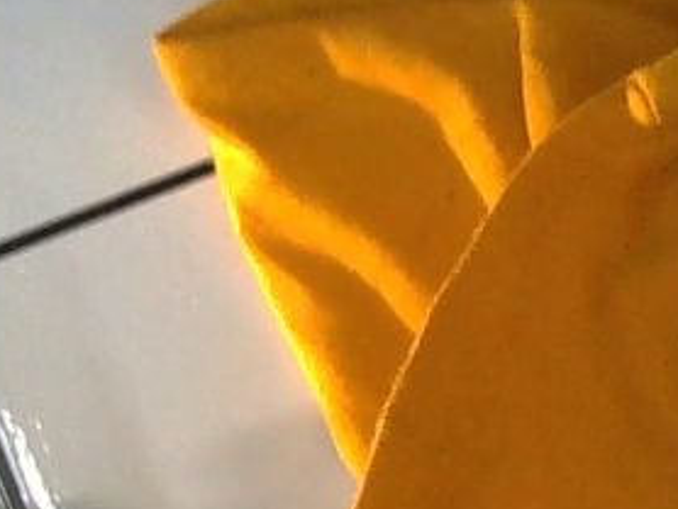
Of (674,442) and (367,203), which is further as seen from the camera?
(367,203)

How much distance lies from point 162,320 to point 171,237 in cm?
1.9

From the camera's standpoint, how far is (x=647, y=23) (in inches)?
8.97

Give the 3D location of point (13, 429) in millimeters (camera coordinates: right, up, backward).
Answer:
(-73, -40, -225)

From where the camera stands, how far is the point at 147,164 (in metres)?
0.232

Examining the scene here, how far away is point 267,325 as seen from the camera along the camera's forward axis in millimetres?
229

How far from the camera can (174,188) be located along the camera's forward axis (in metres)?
0.232

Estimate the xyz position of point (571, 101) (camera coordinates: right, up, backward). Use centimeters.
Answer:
(5.4, 3.5, -21.8)

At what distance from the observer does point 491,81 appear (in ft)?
0.724

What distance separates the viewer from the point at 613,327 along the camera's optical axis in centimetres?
18.8

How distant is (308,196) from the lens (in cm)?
21.9

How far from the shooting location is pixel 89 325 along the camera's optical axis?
0.748 feet

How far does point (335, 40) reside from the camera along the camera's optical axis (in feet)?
0.727

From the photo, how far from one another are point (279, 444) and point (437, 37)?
0.332 feet

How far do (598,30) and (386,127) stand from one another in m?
0.056

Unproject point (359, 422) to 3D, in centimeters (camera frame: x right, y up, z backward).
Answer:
(0.5, -3.8, -21.7)

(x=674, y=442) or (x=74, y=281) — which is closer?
(x=674, y=442)

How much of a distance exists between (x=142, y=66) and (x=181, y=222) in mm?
39

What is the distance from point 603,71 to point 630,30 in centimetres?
1.4
